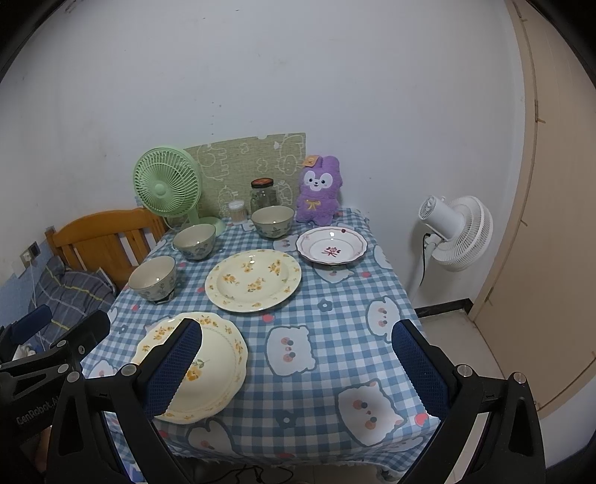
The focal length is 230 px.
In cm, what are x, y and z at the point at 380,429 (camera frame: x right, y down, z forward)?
(11.3, 23.4, 22.8)

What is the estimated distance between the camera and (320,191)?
66.8 centimetres

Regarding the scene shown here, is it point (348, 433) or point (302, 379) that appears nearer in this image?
point (348, 433)

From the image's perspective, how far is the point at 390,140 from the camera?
67.2 centimetres

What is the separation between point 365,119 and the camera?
0.633 m

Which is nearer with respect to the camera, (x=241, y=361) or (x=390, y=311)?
(x=241, y=361)

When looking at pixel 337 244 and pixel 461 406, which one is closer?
pixel 461 406

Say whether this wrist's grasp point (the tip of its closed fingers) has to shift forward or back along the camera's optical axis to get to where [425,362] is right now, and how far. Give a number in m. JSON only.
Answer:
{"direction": "back", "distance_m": 0.055}

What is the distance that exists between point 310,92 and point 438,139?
49.8 centimetres

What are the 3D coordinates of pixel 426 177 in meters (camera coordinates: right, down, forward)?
(0.502, -0.300, 0.746)

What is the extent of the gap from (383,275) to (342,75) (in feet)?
2.020

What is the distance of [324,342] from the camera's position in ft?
1.202

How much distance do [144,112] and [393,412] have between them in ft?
3.385

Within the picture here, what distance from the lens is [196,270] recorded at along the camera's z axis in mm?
558

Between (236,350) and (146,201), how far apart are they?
49.7 centimetres

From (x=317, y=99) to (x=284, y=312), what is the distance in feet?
2.058

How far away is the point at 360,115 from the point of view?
62.7cm

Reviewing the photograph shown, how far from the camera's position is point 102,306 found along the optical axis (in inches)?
29.17

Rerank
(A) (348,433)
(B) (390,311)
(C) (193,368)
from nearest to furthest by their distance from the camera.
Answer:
(A) (348,433) < (C) (193,368) < (B) (390,311)

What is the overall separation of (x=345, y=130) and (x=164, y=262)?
661 millimetres

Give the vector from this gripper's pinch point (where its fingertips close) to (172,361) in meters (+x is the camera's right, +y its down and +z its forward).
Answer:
(-0.052, 0.007, -0.052)

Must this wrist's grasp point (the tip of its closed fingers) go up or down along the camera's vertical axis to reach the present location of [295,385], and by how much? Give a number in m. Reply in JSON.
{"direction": "down", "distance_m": 0.156}

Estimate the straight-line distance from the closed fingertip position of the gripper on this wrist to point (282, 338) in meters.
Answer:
0.271

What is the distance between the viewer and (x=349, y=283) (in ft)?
1.580

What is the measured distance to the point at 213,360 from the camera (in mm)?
334

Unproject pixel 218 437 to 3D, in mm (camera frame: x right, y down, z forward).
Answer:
(-108, 251, 229)

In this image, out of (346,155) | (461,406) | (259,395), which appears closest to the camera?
(461,406)
